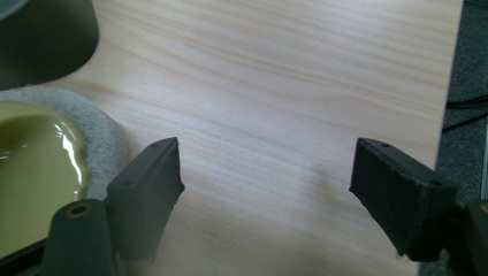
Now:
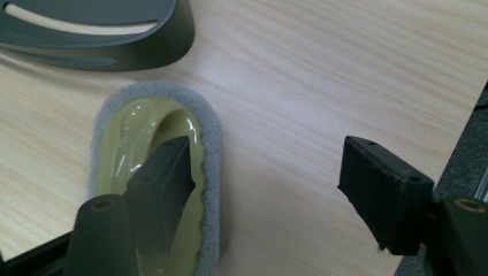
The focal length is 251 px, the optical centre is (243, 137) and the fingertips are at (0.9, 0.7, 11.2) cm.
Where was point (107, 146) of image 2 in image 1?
out of view
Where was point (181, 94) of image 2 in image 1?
[59, 101]
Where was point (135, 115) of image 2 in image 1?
out of view
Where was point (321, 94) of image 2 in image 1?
[258, 90]
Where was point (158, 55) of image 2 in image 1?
[44, 67]
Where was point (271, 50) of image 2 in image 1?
[192, 47]
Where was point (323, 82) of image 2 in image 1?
[260, 75]
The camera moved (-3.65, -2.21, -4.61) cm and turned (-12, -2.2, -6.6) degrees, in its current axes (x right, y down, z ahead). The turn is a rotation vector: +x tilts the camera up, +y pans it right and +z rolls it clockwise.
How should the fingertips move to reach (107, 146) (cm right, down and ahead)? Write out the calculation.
In image 1: out of view, so can't triangulate
Depth ≈ 13.9 cm
Right of the camera = (x - centre x) × depth / focal length = (107 - 243) × 13.9 / 251 = -7.5 cm
Down from the camera = (y - centre y) × depth / focal length = (146 - 137) × 13.9 / 251 = 0.5 cm
From the fingertips = (right, down, depth) - fingertips = (-7.5, 0.5, 13.9) - (0.9, 0.7, 11.2) = (-8.4, -0.2, 2.7) cm
Between the fingers? no
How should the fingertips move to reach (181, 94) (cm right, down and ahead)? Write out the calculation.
In image 1: (59, 101)
Lens distortion: small
With the camera's turn undone = (59, 101) rotated by (12, 2.2, 6.6) degrees = (71, 25)
Parallax in x = 71 - 181 = -110 px
Pixels from centre = 71 - 243 = -172 px
Depth = (focal length × move right - pixels from centre × move ahead) / parallax = (251 × (-3.65) - (-172) × (-4.61)) / (-110) = (-916.15 - 792.92) / (-110) = -1709.07 / (-110) = 15.5 cm
Right of the camera = (x - centre x) × depth / focal length = (181 - 243) × 15.5 / 251 = -3.8 cm
Down from the camera = (y - centre y) × depth / focal length = (94 - 137) × 15.5 / 251 = -2.7 cm
From the fingertips = (right, down, depth) - fingertips = (-3.8, -2.7, 15.5) - (0.9, 0.7, 11.2) = (-4.7, -3.4, 4.3) cm
Between the fingers? no
